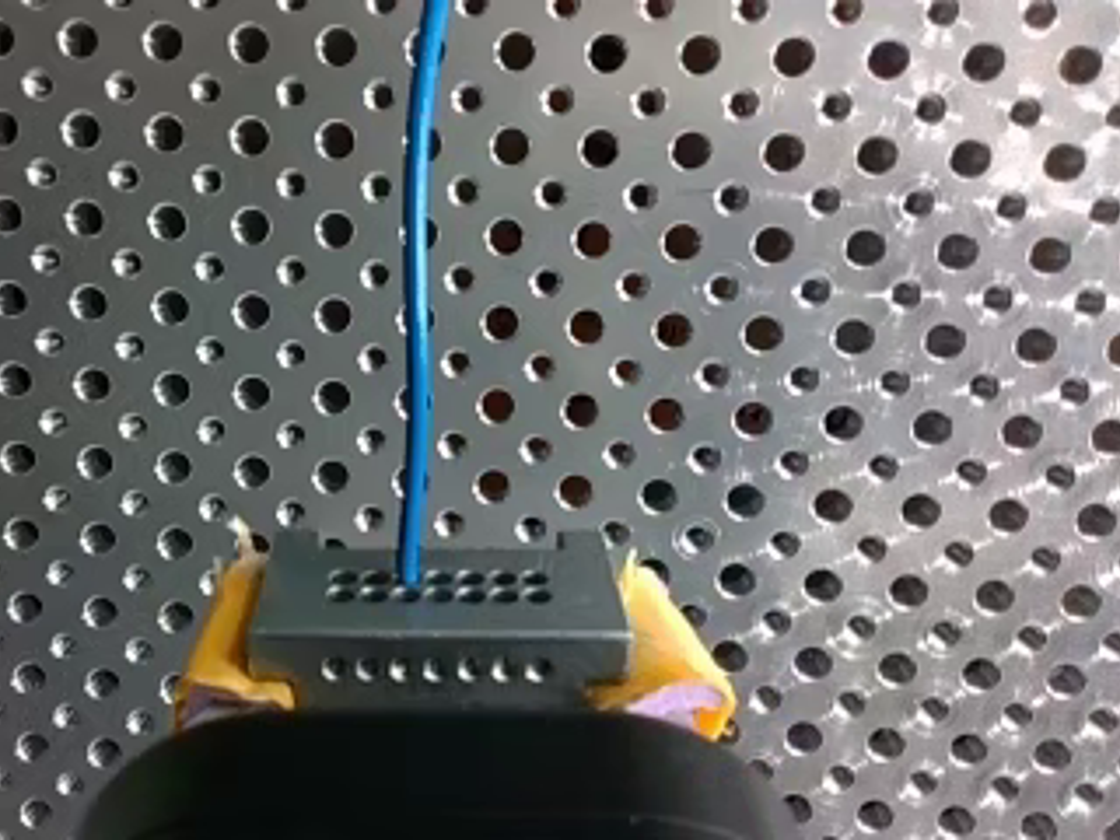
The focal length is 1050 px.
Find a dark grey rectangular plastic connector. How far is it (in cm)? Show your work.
Location: (505, 635)
Edges: (253, 621), (624, 621)
Size in the image = 624 - 253 = 371 px
Physical size: about 3.9 cm
Distance = focal length * physical size / size in the image = 1050 * 3.9 / 371 = 11.0 cm
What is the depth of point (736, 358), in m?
0.246
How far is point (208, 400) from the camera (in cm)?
26.0
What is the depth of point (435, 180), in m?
0.243
